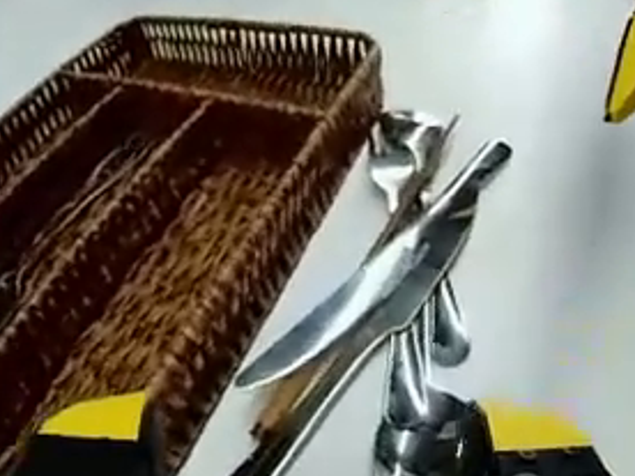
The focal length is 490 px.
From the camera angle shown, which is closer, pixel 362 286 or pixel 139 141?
pixel 362 286

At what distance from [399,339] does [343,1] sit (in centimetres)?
39.5

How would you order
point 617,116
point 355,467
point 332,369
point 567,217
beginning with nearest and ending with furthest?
1. point 617,116
2. point 355,467
3. point 332,369
4. point 567,217

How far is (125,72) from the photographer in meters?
0.41

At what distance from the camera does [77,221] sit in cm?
28.8

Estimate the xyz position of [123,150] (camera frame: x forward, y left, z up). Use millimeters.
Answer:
(328, 141, 60)

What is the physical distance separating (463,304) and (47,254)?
9.60 inches

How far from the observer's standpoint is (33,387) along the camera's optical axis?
0.21 meters

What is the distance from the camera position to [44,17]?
593 millimetres

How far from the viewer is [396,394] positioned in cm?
20.8

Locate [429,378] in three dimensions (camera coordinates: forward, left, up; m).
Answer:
(0.211, -0.050, -0.065)

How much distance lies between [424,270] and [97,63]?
0.33 metres

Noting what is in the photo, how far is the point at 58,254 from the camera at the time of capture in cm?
27.0

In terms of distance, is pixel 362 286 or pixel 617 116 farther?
pixel 362 286

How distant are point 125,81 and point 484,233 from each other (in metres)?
0.26

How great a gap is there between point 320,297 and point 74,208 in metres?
0.18

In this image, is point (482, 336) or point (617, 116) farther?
point (482, 336)

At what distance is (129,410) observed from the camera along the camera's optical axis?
9.9 centimetres

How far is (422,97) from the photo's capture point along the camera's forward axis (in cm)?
34.9

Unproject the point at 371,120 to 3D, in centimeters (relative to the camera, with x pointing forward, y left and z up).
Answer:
(31.9, -3.7, 7.8)

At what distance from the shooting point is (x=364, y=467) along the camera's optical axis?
0.625 ft

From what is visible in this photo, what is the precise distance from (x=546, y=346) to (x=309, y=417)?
116mm

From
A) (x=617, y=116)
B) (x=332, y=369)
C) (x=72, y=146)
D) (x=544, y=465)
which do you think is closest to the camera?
(x=544, y=465)
